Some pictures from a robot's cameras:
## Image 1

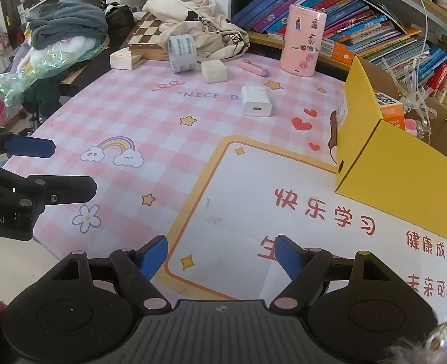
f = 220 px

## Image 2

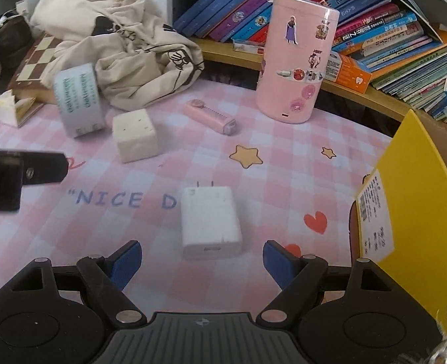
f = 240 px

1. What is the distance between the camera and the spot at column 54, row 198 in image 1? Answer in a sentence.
I'd estimate 11.0 centimetres.
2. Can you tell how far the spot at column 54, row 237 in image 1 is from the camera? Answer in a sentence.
It's 20.1 centimetres away.
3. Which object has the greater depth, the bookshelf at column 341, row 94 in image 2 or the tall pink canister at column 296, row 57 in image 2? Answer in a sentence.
The bookshelf is further away.
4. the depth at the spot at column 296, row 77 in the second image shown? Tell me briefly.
Maybe 27.0 centimetres.
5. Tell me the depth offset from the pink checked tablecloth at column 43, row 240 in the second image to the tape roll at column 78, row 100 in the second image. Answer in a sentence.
It's 3.9 centimetres deeper.
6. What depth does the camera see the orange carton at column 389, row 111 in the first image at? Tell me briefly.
Maybe 20.4 centimetres.
